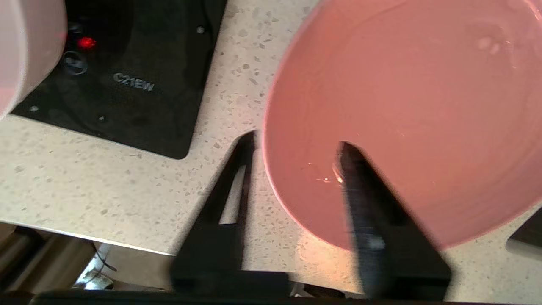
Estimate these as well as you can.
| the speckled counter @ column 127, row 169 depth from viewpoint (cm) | 19.2 |
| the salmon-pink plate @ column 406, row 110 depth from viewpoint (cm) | 18.5 |
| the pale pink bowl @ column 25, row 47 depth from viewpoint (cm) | 10.6 |
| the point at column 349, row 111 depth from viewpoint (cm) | 18.0 |
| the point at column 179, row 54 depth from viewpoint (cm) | 15.4 |
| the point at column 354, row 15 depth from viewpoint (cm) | 15.2 |
